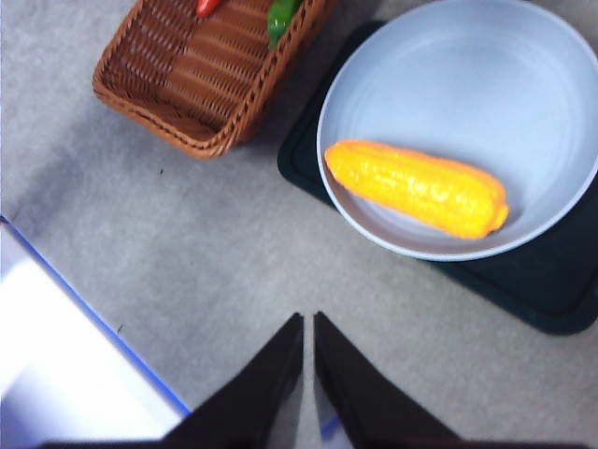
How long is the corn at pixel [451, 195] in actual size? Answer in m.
~0.136 metres
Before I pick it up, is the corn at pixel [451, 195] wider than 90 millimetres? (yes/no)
No
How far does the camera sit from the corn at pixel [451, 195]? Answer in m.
~0.278 metres
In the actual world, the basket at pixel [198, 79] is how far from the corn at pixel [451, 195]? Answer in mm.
~293 millimetres
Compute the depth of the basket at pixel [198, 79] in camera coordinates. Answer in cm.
~43.8 centimetres
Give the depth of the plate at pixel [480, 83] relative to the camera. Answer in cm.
~33.1 centimetres
